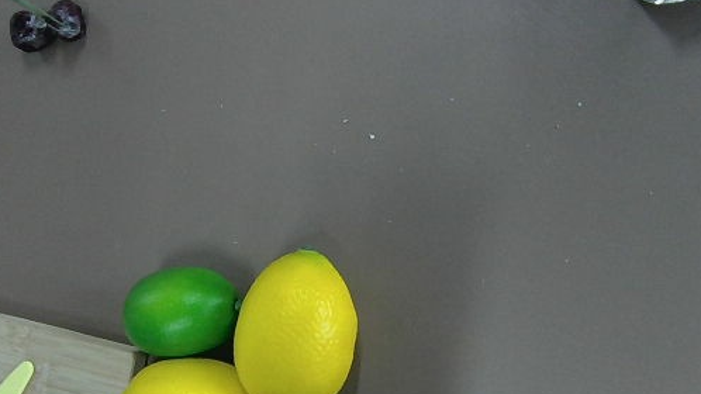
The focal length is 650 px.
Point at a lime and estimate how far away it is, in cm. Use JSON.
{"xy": [179, 311], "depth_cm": 36.8}
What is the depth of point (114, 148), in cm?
43.5
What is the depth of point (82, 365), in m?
0.415
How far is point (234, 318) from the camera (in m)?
0.379
